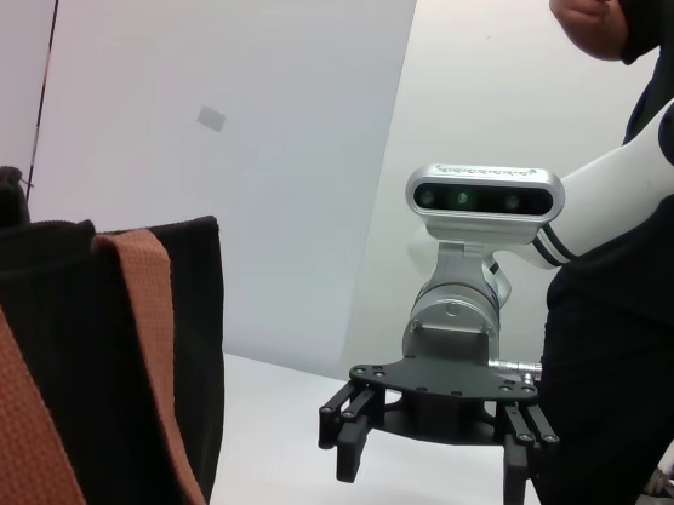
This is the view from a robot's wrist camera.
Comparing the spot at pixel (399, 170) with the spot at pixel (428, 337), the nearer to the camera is the spot at pixel (428, 337).
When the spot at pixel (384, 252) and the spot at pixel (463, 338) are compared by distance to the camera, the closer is the spot at pixel (463, 338).
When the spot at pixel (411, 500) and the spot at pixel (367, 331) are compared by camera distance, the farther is the spot at pixel (367, 331).
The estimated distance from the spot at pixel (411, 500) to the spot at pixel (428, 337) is 0.6 ft.
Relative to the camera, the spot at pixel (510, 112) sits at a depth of 5.8 ft.
